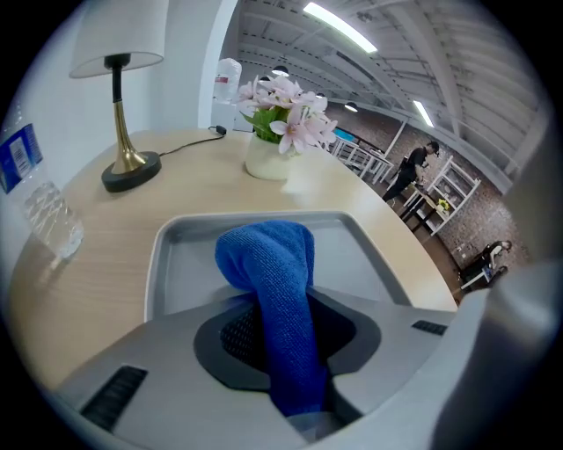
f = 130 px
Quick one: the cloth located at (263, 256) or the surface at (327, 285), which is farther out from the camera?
It's the surface at (327, 285).
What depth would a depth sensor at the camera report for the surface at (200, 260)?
It's about 11.3 cm away.
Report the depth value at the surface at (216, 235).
Close to 13.5 cm.
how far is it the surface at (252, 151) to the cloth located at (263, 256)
About 23.4 cm, straight-line.
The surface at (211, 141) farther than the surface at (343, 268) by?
Close to 21.2 cm.
